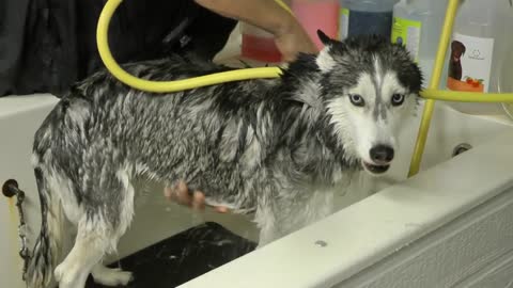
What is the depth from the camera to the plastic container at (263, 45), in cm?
268.3
